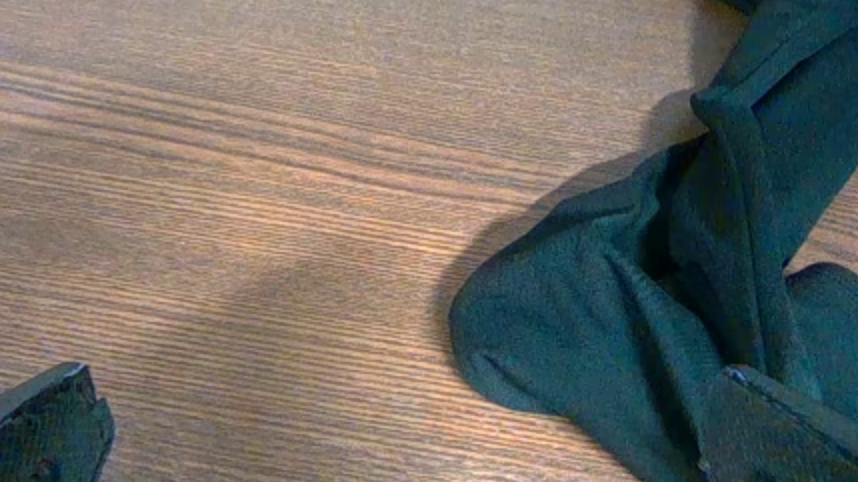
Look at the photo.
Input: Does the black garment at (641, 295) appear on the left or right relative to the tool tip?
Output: right
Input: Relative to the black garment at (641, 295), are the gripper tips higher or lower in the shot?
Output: lower
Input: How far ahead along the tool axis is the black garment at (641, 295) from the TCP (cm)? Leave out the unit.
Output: 9.3
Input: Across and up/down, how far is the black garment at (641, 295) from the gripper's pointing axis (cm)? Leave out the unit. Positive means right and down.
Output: 7.3, 4.9
